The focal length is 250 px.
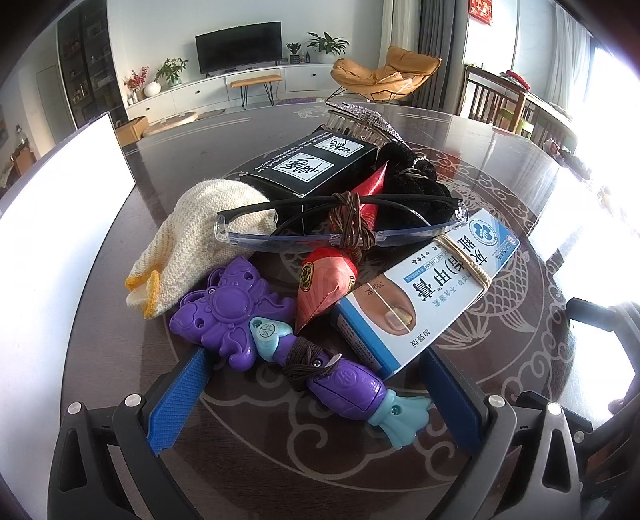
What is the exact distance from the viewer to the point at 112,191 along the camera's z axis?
7.17 inches

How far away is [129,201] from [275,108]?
300 mm

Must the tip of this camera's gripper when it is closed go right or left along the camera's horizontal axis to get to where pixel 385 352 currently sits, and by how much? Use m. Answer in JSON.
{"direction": "right", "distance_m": 0.028}

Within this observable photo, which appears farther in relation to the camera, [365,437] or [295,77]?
[295,77]

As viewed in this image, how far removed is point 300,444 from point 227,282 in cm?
8.5

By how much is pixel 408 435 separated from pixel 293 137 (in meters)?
0.314

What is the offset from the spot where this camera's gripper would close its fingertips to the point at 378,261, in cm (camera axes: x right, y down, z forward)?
(3.8, -4.4, 1.6)

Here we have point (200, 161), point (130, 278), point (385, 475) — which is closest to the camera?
point (385, 475)

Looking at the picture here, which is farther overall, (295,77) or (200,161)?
(295,77)

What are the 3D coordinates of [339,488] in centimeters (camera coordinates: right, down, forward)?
(1.1, 9.5, 8.0)

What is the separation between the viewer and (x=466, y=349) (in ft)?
0.392

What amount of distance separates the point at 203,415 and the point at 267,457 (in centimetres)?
3.8

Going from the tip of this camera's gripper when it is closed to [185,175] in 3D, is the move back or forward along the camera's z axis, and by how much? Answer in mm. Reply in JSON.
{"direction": "forward", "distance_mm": 98}

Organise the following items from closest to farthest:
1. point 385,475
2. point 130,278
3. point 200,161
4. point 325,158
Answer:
point 385,475
point 130,278
point 325,158
point 200,161

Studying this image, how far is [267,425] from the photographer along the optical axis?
0.099m

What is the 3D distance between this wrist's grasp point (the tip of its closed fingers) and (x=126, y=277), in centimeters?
14.9

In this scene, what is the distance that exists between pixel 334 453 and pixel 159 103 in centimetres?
305.3

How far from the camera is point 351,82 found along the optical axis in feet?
4.692

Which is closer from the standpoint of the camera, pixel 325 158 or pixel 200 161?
pixel 325 158

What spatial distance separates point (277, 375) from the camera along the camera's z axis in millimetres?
113

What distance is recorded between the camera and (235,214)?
0.380 feet

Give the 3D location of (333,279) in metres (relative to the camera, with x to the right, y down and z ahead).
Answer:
(0.007, 0.001, 0.105)

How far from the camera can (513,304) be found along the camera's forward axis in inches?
5.35

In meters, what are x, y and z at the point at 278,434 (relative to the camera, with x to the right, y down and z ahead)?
(-0.017, 0.073, 0.096)

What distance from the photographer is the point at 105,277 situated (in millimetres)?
148

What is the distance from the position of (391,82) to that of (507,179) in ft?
5.457

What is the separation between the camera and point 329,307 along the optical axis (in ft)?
0.353
